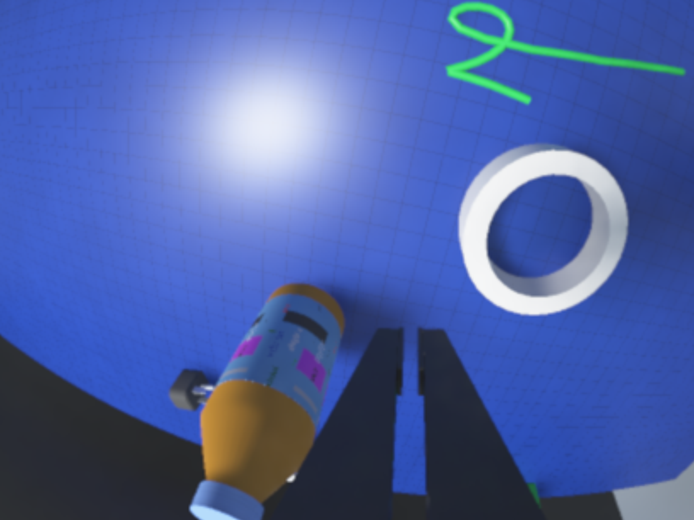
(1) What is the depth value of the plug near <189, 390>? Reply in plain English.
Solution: Estimated at 28.3 centimetres.
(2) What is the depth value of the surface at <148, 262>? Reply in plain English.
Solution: Estimated at 26.3 centimetres.
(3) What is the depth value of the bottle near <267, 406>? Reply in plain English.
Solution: Estimated at 15.1 centimetres.
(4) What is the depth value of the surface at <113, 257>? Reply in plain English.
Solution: Estimated at 27.0 centimetres.
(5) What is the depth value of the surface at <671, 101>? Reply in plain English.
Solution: Estimated at 13.8 centimetres.
